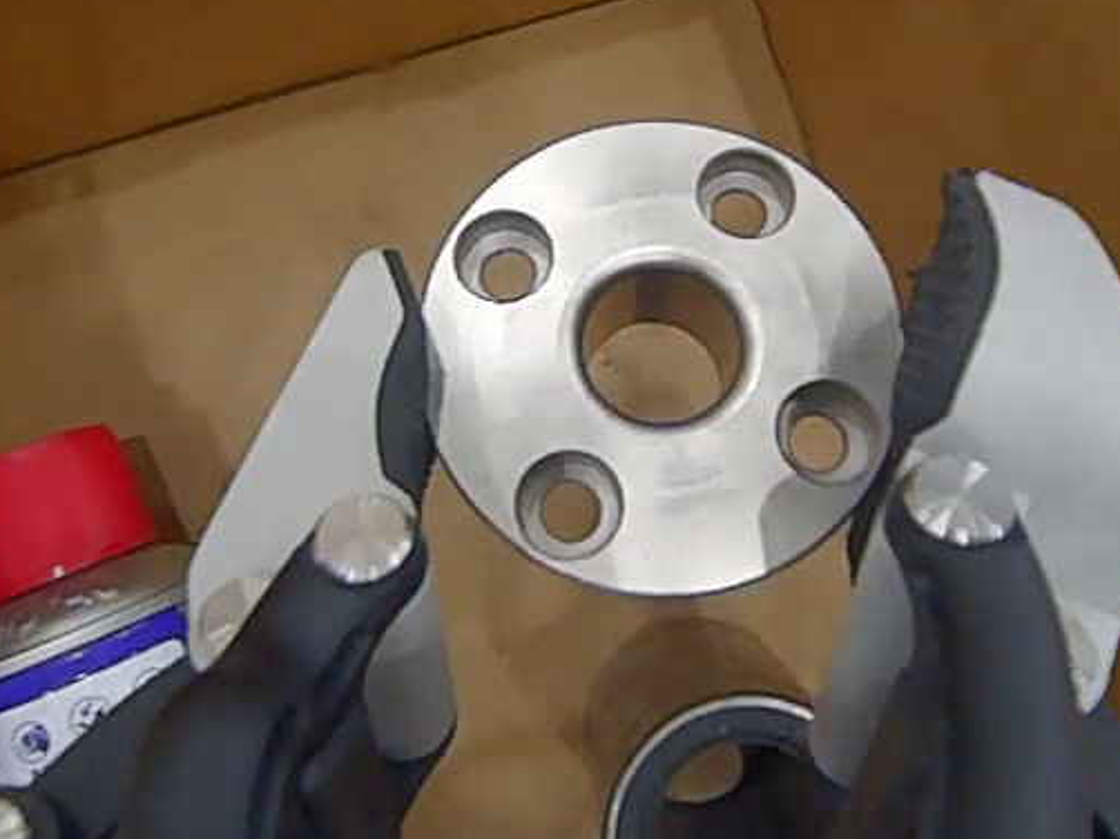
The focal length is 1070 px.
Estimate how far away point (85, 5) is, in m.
0.190
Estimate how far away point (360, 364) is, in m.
0.113
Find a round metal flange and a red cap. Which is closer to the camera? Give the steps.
Round metal flange: pixel (628, 257), depth ≈ 13.2 cm
Red cap: pixel (43, 509), depth ≈ 20.5 cm
Compare the depths: 13.2 < 20.5
Answer: round metal flange
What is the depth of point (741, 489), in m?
0.124
